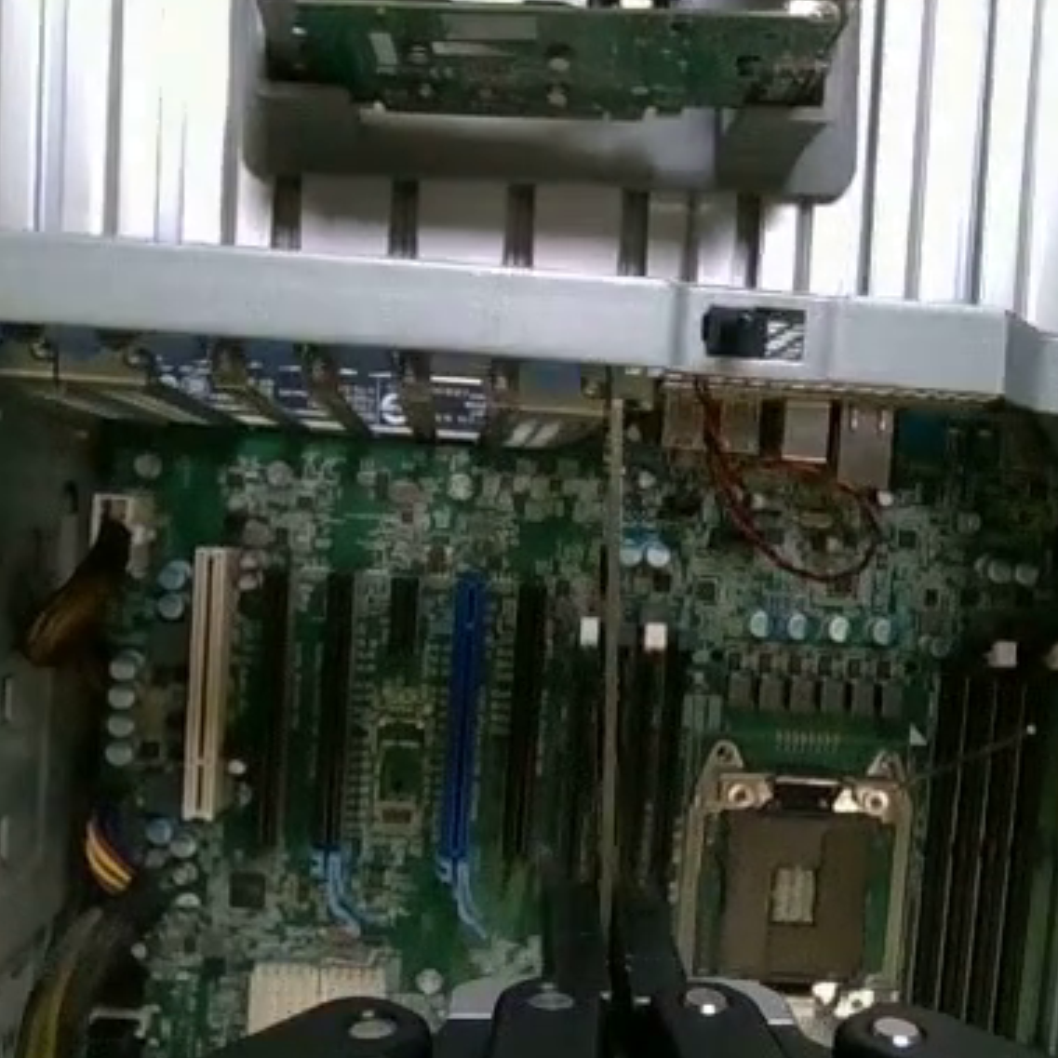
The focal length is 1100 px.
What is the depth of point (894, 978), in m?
0.376
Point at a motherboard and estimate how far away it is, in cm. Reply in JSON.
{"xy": [367, 643], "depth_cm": 36.0}
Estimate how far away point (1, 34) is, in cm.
35.9
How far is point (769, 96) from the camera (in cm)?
33.5
